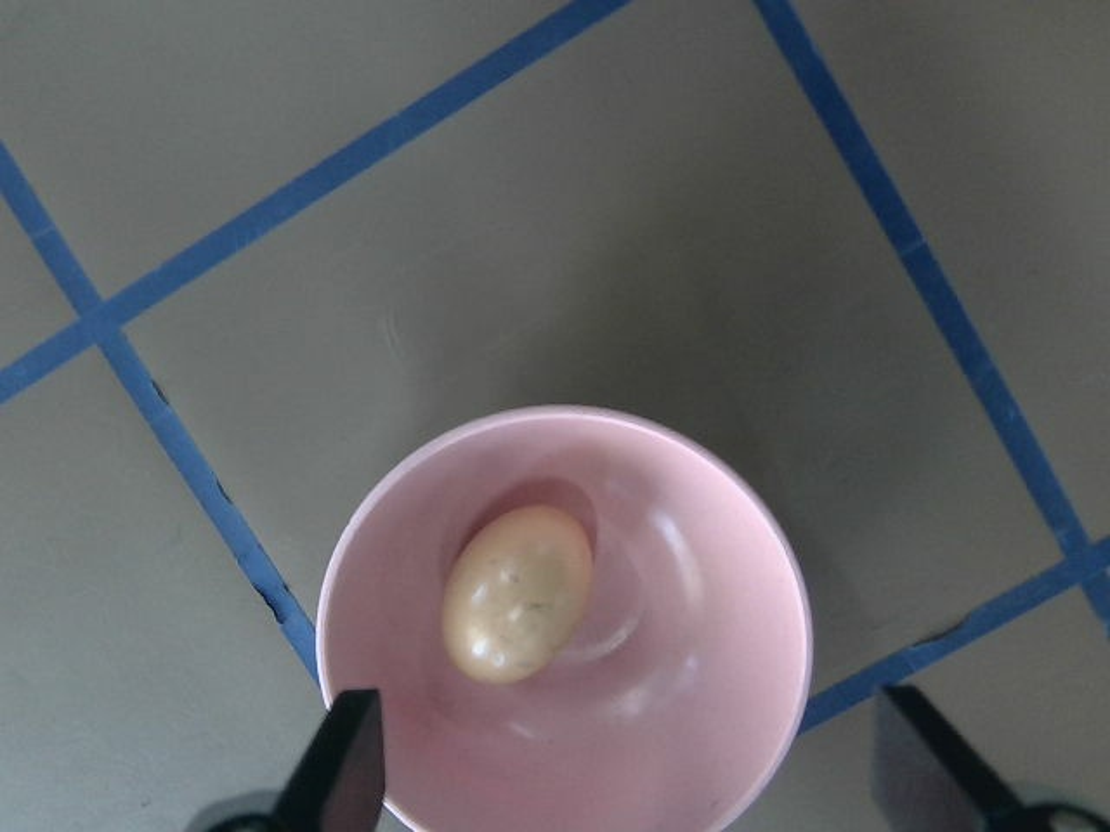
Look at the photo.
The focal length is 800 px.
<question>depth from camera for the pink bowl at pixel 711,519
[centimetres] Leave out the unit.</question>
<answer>23.7</answer>
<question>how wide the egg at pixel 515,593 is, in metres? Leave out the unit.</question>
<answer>0.043</answer>
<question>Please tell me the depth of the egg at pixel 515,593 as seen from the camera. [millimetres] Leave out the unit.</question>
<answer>244</answer>
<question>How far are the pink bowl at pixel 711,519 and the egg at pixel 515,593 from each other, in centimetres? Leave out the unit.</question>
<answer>6.3</answer>
